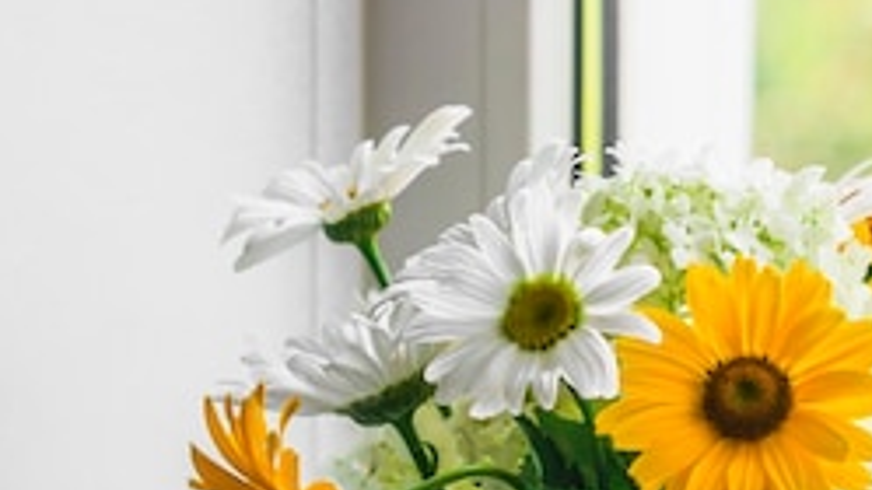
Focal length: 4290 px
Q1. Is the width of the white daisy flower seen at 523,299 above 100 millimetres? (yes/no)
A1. No

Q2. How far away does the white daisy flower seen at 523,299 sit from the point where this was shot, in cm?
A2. 114.8

